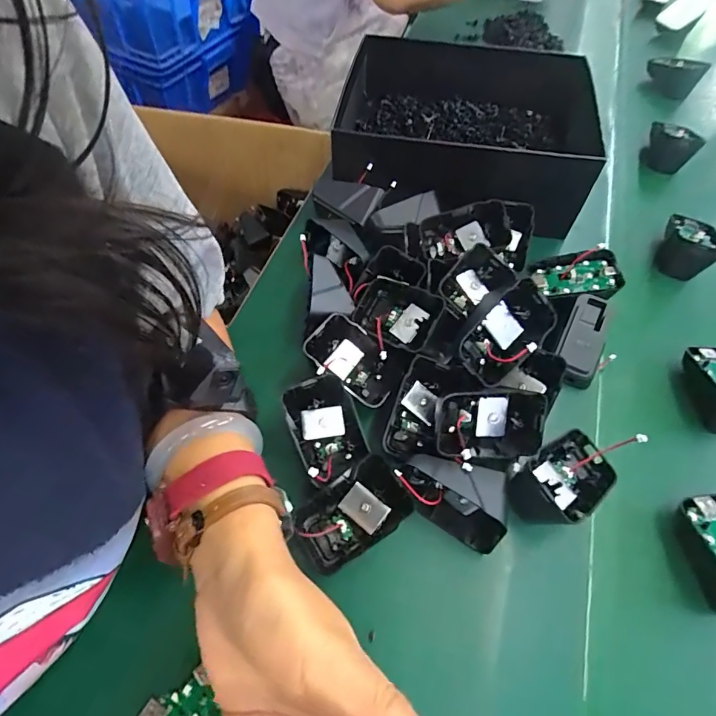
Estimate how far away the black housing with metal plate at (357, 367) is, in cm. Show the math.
Edges: (310, 333), (397, 385)
Actual size ≈ 7.4 cm
Size in pixels = √((397 - 310)² + (385 - 333)²) = 101 px
Focal length ≈ 450 px
Distance from the camera = focal length · actual size / size in pixels = 450 · 7.4 / 101 = 33.0 cm
